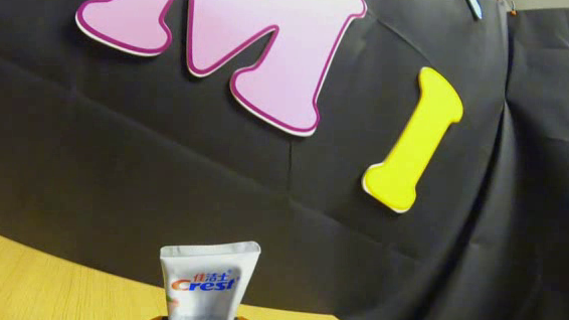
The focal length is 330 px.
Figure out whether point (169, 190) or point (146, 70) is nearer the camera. Point (146, 70).
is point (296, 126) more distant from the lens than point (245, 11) Yes.
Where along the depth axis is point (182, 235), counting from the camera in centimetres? 42.3 cm.
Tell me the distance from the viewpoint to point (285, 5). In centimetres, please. 41.7 cm.
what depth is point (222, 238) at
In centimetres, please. 45.1 cm.
